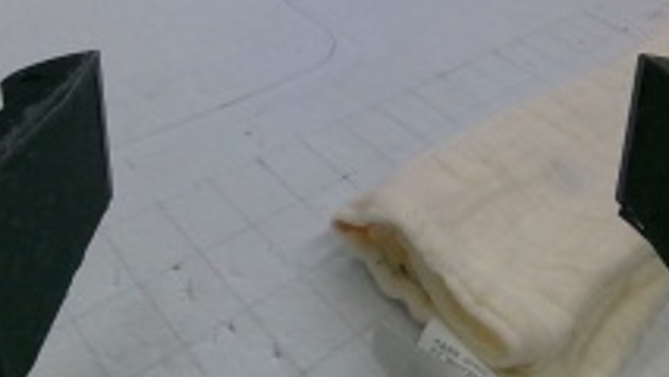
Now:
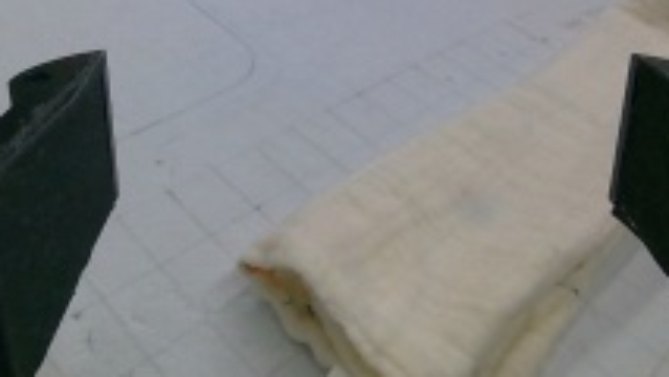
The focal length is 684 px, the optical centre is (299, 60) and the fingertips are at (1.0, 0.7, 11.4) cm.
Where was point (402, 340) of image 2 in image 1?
[501, 293]
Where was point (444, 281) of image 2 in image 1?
[538, 244]
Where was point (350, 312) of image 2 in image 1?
[448, 264]
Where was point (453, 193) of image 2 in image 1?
[543, 164]
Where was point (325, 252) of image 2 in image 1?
[421, 207]
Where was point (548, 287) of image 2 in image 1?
[644, 255]
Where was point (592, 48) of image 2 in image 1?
out of view
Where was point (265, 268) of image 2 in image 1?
[360, 225]
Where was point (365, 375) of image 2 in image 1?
[465, 325]
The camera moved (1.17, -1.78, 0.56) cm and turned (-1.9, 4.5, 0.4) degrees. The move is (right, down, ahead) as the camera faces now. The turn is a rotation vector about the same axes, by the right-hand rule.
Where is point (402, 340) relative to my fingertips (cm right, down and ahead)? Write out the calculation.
Match in image 1: (501, 293)
Lens distortion: small
Without the rotation = (501, 293) rotated by (1.9, -4.5, -0.4) degrees = (443, 262)
Disparity in y = 262 - 340 = -78 px
Pixels from centre = 262 - 60 = 202 px
Depth = (focal length * move down - pixels from centre * move ahead) / disparity = (684 * (-1.78) - 202 * 0.56) / (-78) = (-1217.52 - 113.12) / (-78) = -1330.64 / (-78) = 17.1 cm
Right of the camera = (x - centre x) * depth / focal length = (402 - 299) * 17.1 / 684 = 2.6 cm
Down from the camera = (y - centre y) * depth / focal length = (340 - 60) * 17.1 / 684 = 7.0 cm
Offset = (right, down, depth) - fingertips = (2.6, 7.0, 17.1) - (1.0, 0.7, 11.4) = (1.6, 6.3, 5.7) cm
Would closing now pinch that exact spot? no
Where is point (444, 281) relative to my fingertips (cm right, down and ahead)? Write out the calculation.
Match in image 1: (538, 244)
Lens distortion: small
Without the rotation = (538, 244) rotated by (1.9, -4.5, -0.4) degrees = (479, 214)
Disparity in y = 214 - 281 = -67 px
Pixels from centre = 214 - 60 = 154 px
Depth = (focal length * move down - pixels from centre * move ahead) / disparity = (684 * (-1.78) - 154 * 0.56) / (-67) = (-1217.52 - 86.24) / (-67) = -1303.76 / (-67) = 19.5 cm
Right of the camera = (x - centre x) * depth / focal length = (444 - 299) * 19.5 / 684 = 4.1 cm
Down from the camera = (y - centre y) * depth / focal length = (281 - 60) * 19.5 / 684 = 6.3 cm
Offset = (right, down, depth) - fingertips = (4.1, 6.3, 19.5) - (1.0, 0.7, 11.4) = (3.1, 5.6, 8.1) cm
Would closing now pinch that exact spot? no
